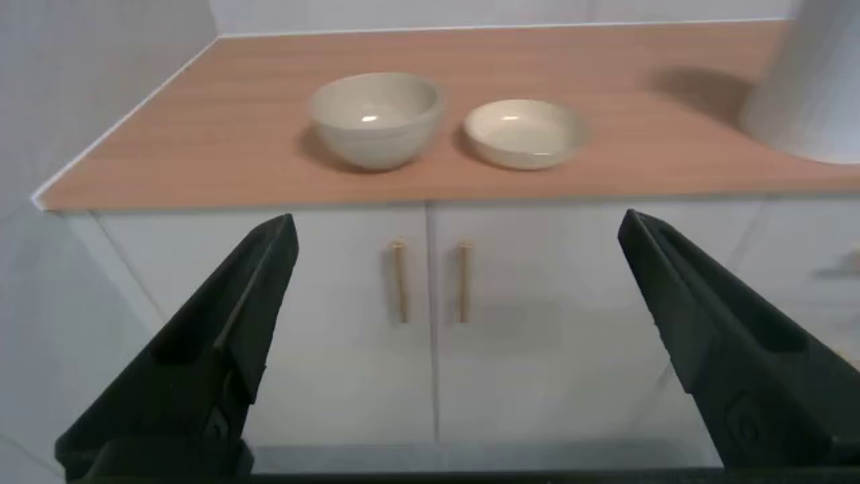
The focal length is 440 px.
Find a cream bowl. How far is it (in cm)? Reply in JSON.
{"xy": [378, 109], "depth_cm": 53.6}
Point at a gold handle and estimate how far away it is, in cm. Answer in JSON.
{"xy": [398, 246], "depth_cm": 53.1}
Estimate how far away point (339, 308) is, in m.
0.635
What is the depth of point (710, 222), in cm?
52.4
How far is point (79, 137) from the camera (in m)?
0.528
